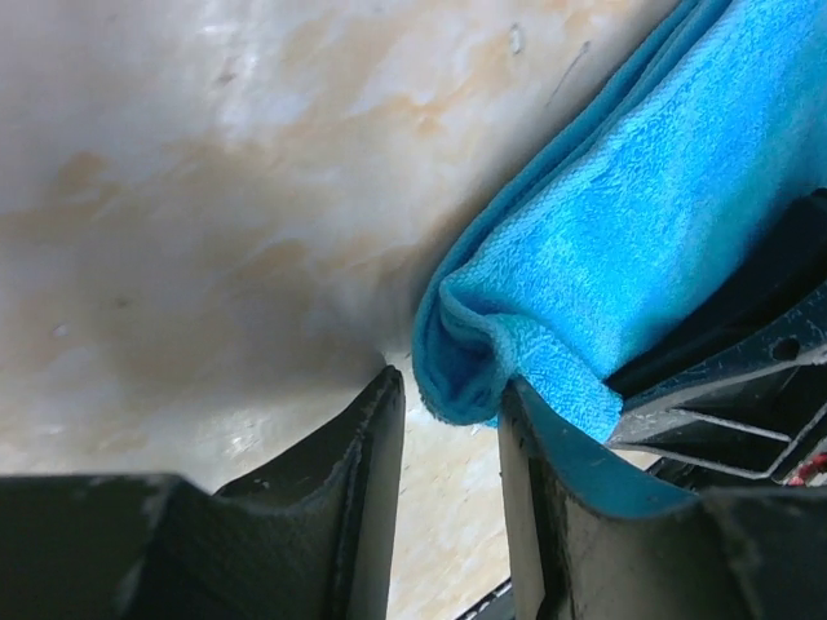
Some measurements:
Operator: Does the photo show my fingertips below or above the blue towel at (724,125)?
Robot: Below.
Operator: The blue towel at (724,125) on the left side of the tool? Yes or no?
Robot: No.
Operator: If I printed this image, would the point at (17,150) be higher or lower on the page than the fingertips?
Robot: Higher.
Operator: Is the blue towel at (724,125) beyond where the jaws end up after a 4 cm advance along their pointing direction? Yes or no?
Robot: Yes.
